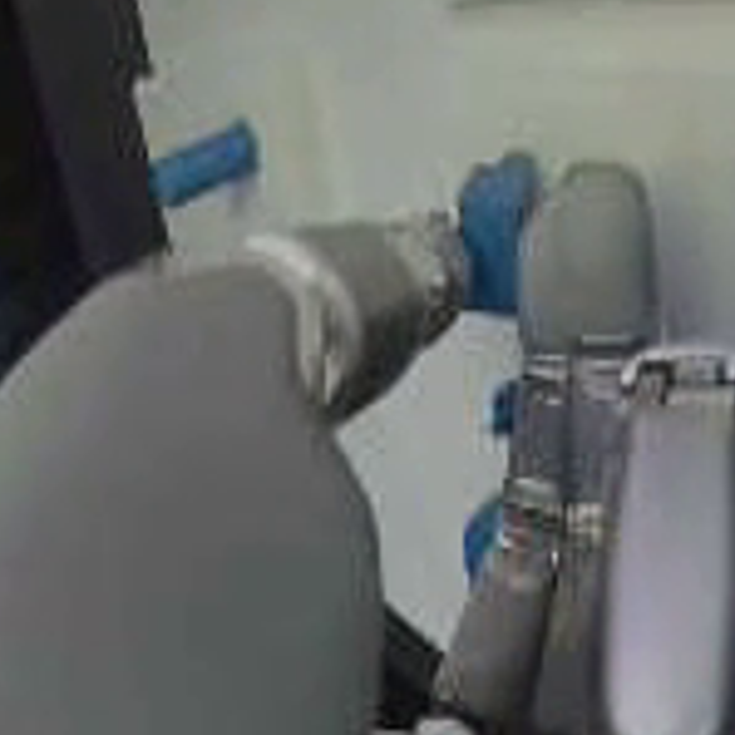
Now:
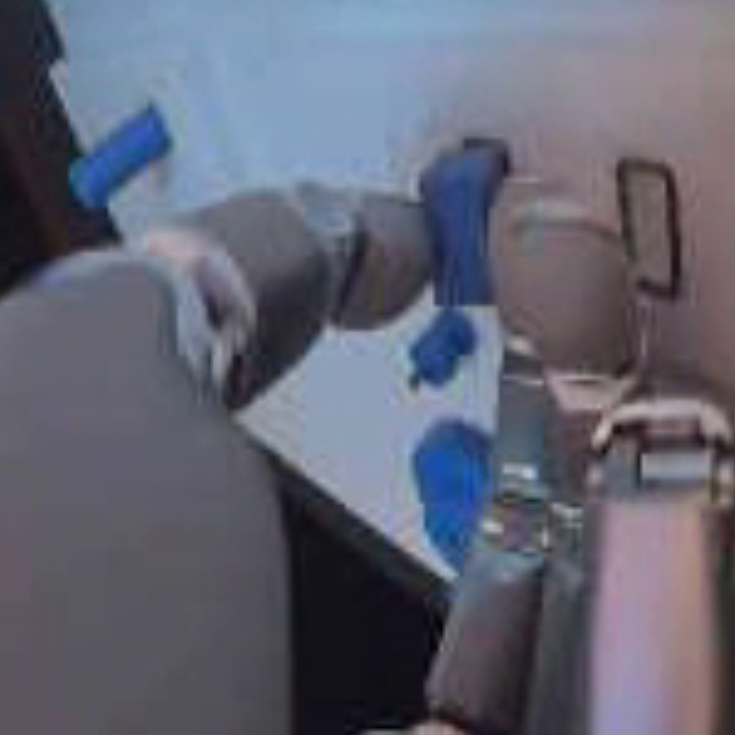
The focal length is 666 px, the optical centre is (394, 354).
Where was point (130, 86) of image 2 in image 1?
[222, 100]
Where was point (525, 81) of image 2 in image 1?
[664, 114]
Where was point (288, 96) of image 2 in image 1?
[397, 122]
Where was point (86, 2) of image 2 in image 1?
[191, 13]
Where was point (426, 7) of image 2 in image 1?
[568, 35]
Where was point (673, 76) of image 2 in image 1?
out of view
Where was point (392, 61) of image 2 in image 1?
[521, 89]
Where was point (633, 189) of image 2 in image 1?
out of view
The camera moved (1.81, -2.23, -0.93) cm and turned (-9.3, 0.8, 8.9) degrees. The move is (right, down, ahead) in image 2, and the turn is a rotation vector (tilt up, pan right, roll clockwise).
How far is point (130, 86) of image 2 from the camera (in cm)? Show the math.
In image 1: (222, 100)
Lens distortion: too large to triangulate
Depth ≈ 24.8 cm
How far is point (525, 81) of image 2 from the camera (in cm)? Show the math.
In image 1: (664, 114)
Lens distortion: too large to triangulate
Depth ≈ 12.3 cm
